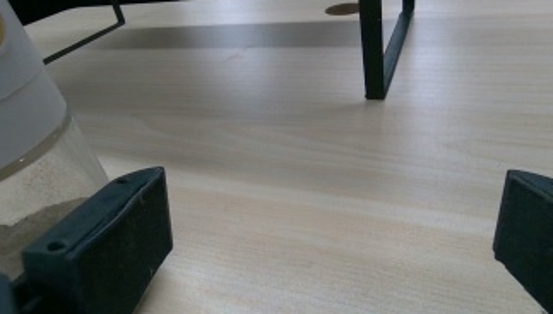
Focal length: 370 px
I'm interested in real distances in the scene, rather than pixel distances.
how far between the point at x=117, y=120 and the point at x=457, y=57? About 0.318 m
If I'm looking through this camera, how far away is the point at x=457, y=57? About 0.340 m
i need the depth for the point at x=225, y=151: About 0.271 m
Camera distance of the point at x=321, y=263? About 0.181 m
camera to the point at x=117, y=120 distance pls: About 0.340 m
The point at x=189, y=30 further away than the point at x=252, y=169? Yes
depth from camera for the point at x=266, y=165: About 0.249 m
